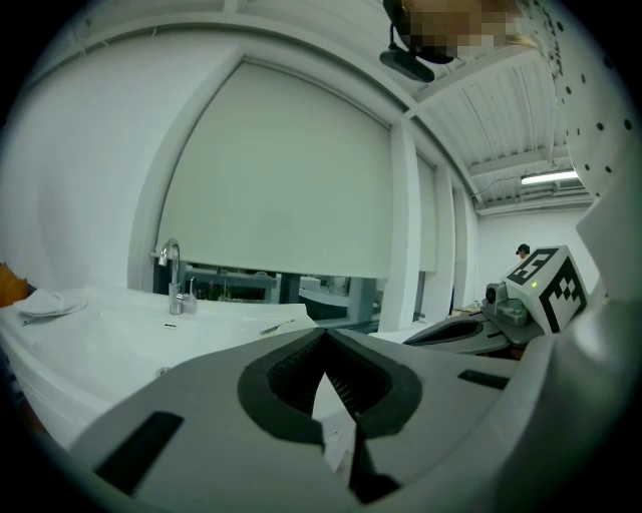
the surface at (x=364, y=128) depth (from camera) - 1.10 meters
measured depth of the pale roller blind at (x=280, y=179) - 0.78 meters
depth to the surface at (x=355, y=310) - 1.51 meters
deeper object, the surface at (x=392, y=138) vs the surface at (x=339, y=182) - The surface at (x=392, y=138)
farther one between the surface at (x=444, y=220) and the surface at (x=460, y=241) - The surface at (x=460, y=241)
range to the surface at (x=421, y=300) - 1.82 meters
the surface at (x=339, y=182) distance from the pale roller blind at (x=280, y=179) - 0.41 meters
